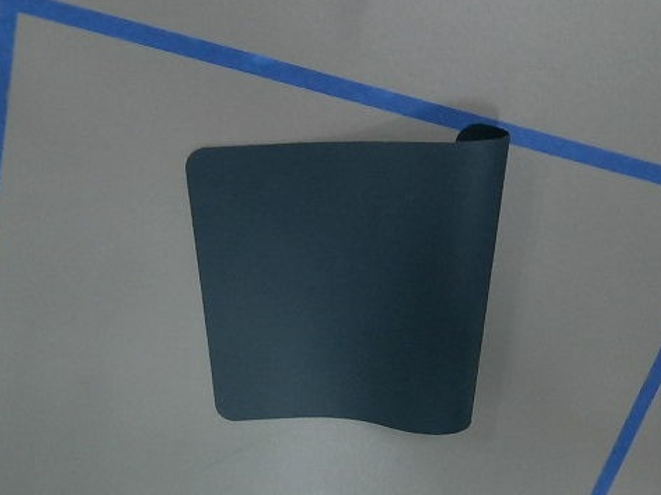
Prompt: In this image, is pixel x=198, y=470 over 200 mm away from the camera?
Response: Yes

Prompt: How far does the camera sit from pixel x=23, y=60, in mm?
Response: 320 mm

Prompt: I need to know: is pixel x=315, y=406 over 800 mm from the camera?
Response: No

Prompt: Estimate the true distance between pixel x=23, y=60 and pixel x=315, y=406. (in mm)
Response: 246 mm

Prompt: Find out if pixel x=538, y=449 is farther than 200 mm from the camera
Response: Yes

